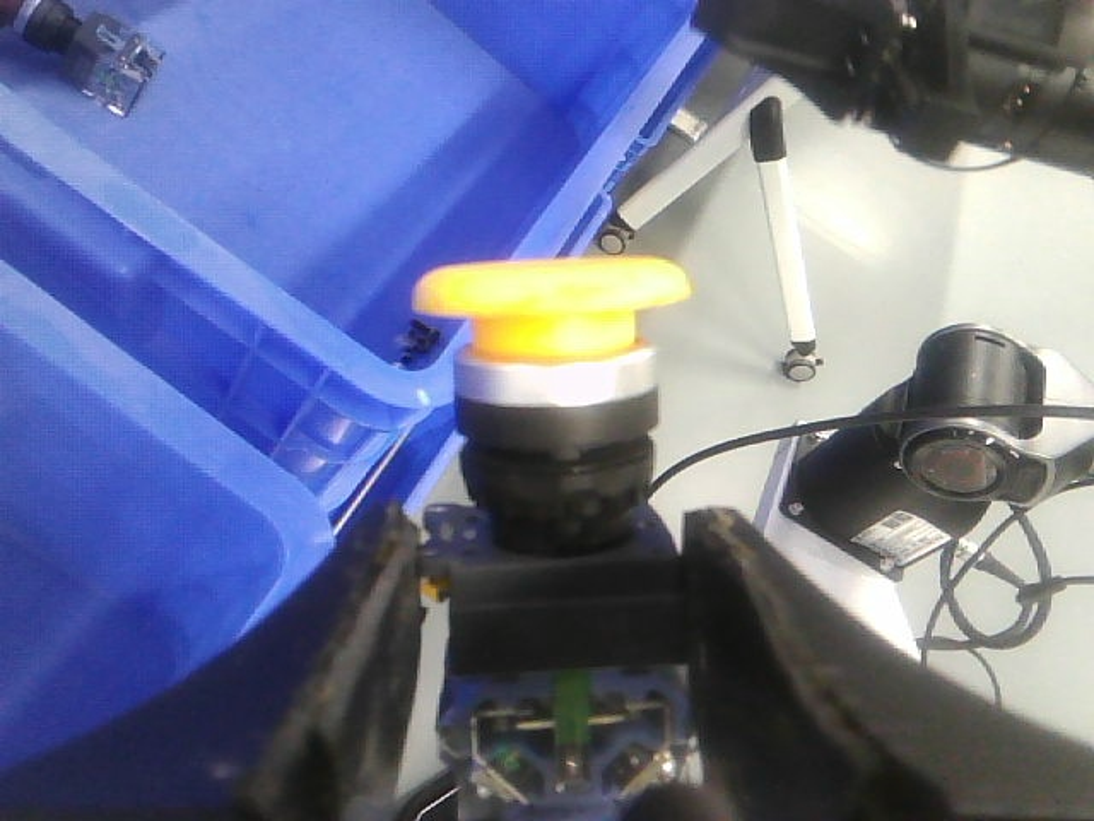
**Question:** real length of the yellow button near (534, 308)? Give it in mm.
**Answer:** Estimated 30 mm.

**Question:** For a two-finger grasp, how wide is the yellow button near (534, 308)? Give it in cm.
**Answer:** 1.2 cm

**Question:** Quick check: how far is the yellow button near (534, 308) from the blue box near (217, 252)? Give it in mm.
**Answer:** About 213 mm apart.

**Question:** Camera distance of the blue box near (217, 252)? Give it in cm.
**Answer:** It's 27.9 cm away.

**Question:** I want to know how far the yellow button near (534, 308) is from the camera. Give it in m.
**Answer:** 0.098 m or so.

